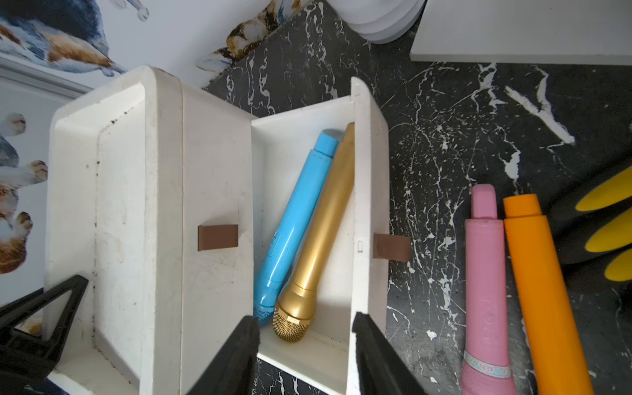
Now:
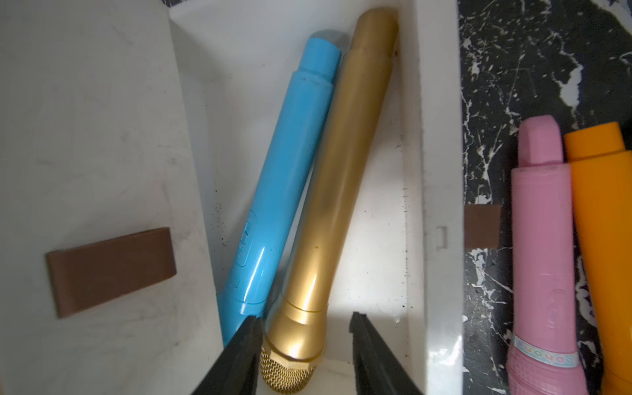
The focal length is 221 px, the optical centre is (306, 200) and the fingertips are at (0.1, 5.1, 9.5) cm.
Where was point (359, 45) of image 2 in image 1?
[345, 140]
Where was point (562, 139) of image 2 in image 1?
[499, 202]
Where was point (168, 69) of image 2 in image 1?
[247, 150]
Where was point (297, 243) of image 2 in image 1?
[303, 249]
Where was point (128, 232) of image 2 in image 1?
[223, 223]
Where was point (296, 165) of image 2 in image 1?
[307, 202]
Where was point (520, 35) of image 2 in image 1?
[476, 126]
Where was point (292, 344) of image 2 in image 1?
[293, 307]
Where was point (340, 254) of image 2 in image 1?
[327, 258]
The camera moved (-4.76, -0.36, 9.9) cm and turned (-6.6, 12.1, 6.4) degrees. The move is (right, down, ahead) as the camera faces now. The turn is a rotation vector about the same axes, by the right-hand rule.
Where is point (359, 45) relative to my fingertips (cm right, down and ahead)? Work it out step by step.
In image 1: (345, 140)
Lens distortion: small
With the camera's turn undone = (345, 140) rotated by (6.6, -12.1, -6.4) degrees = (290, 111)
Shift in x = 290 − 359 = -69 px
Pixels from centre = 290 − 306 = -16 px
Depth = (focal length × move right − pixels from centre × move ahead) / shift = (221 × (-4.76) − (-16) × 9.9) / (-69) = (-1051.96 − (-158.4)) / (-69) = -893.56 / (-69) = 13.0 cm
Right of the camera ≈ 3.1 cm
Down from the camera ≈ -8.6 cm
From the fingertips = (right, down, depth) − fingertips = (3.1, -8.6, 13.0) − (0.1, 5.1, 9.5) = (3.0, -13.7, 3.5) cm
Between the fingers? no
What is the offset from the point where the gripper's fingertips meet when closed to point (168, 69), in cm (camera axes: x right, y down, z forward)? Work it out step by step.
In image 1: (247, 150)
Lens distortion: small
With the camera's turn undone = (247, 150) rotated by (6.6, -12.1, -6.4) degrees = (182, 127)
Shift in y = 127 − 69 = 58 px
Pixels from centre = 127 − 200 = -73 px
Depth = (focal length × move down − pixels from centre × move ahead) / shift = (221 × (-0.36) − (-73) × 9.9) / 58 = (-79.56 − (-722.7)) / 58 = 643.14 / 58 = 11.1 cm
Right of the camera ≈ -7.0 cm
Down from the camera ≈ -6.2 cm
From the fingertips = (right, down, depth) − fingertips = (-7.0, -6.2, 11.1) − (0.1, 5.1, 9.5) = (-7.1, -11.3, 1.6) cm
Between the fingers? no
